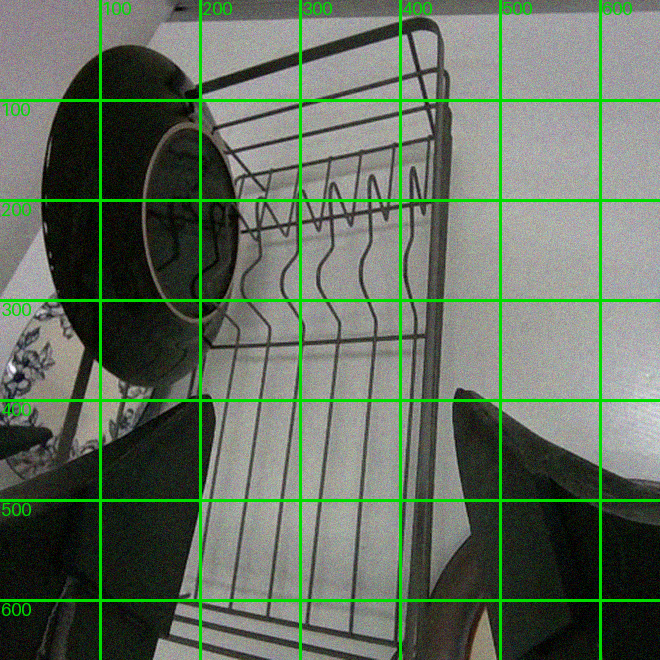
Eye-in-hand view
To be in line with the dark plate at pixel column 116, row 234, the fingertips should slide 127mm left.
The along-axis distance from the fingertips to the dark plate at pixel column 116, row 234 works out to 159mm.
